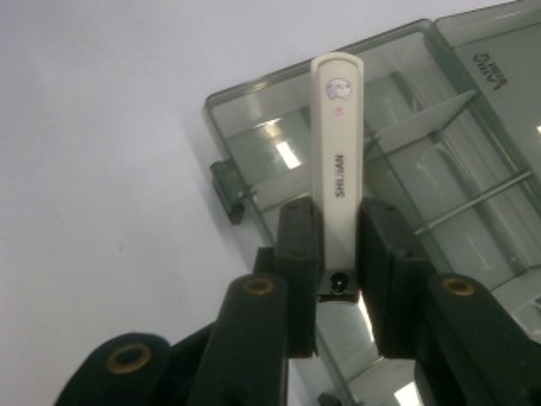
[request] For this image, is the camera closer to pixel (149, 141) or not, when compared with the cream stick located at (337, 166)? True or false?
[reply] false
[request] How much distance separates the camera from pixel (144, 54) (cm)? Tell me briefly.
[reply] From the viewpoint of this photo, pixel (144, 54) is 22 cm away.
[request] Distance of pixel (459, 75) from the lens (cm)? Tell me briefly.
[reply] The depth of pixel (459, 75) is 19 cm.
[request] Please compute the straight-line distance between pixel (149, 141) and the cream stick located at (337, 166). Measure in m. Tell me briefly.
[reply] Measured point to point, pixel (149, 141) and the cream stick located at (337, 166) are 0.15 m apart.
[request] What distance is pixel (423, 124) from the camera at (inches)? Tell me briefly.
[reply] The camera is separated from pixel (423, 124) by 7 in.
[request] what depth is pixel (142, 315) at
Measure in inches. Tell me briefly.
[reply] Pixel (142, 315) appears at a camera distance of 7 in.
